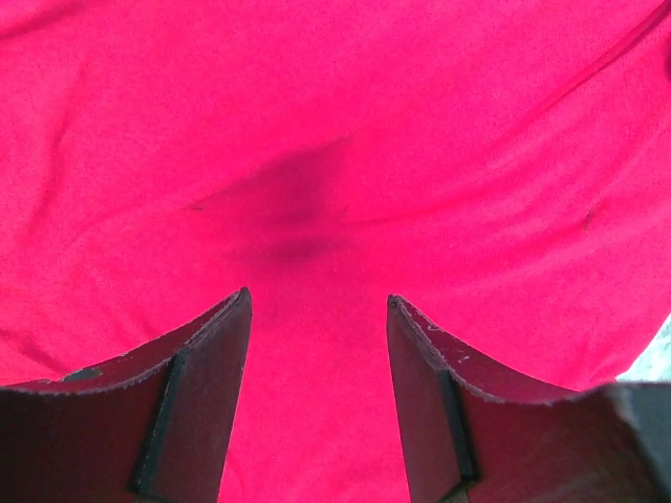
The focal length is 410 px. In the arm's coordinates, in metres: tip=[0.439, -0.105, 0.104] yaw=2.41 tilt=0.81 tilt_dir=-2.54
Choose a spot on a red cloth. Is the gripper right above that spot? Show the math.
Red cloth: pixel (327, 156)
Spot straight below the gripper: (288, 270)
Gap right in the picture ≈ 0.021 m
Gap up in the picture ≈ 0.065 m
Picture right, in the arm's axes = (cos(yaw), sin(yaw)) = (cos(2.41), sin(2.41)) = (-0.744, 0.668)
Picture up, in the arm's axes = (-sin(yaw), cos(yaw)) = (-0.668, -0.744)
Move = gap right * picture right + gap up * picture up = 0.021 * (-0.744, 0.668) + 0.065 * (-0.668, -0.744) = (-0.059, -0.034) m
Goal = tip + move = (0.439, -0.105) + (-0.059, -0.034) = (0.380, -0.139) m
Distance to move = sqrt((-0.059)^2 + (-0.034)^2) = 0.068 m
Lined up (within 0.02 m)? 0.068 >= 0.02, so no
